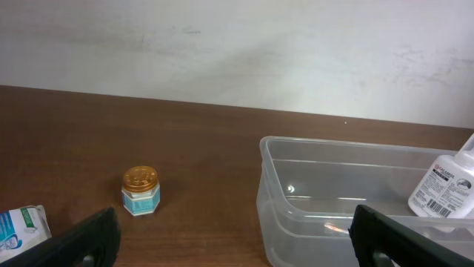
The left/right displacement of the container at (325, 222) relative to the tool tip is 3.2 inches right.
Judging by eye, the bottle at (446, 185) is 13.0 inches from the camera.
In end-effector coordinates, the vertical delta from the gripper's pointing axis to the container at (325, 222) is 3.7 inches down.
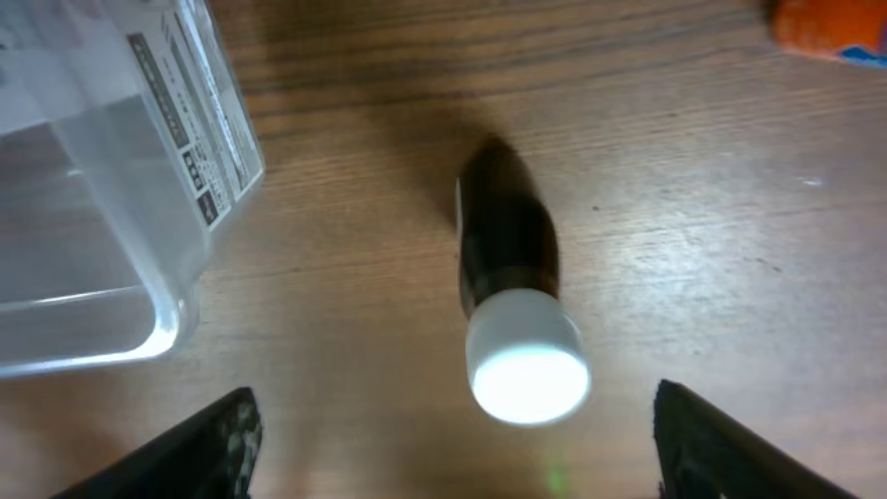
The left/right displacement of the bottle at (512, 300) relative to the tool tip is 0.7 inches right.
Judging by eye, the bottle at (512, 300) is 4.6 inches from the camera.
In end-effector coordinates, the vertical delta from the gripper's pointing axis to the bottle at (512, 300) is 0.4 inches up.
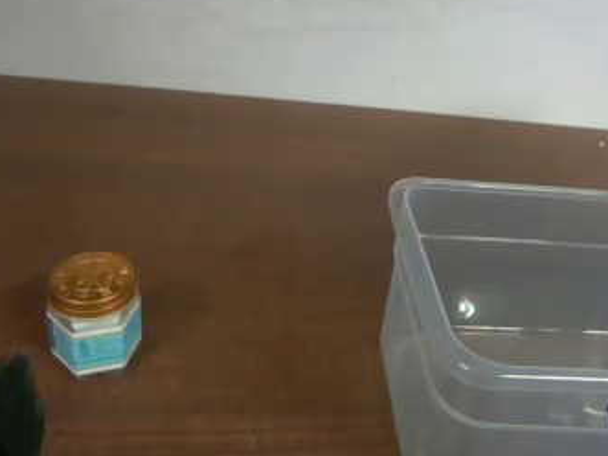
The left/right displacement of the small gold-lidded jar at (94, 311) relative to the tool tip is 4.3 inches left.
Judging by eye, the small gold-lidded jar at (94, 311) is 10.8 inches from the camera.
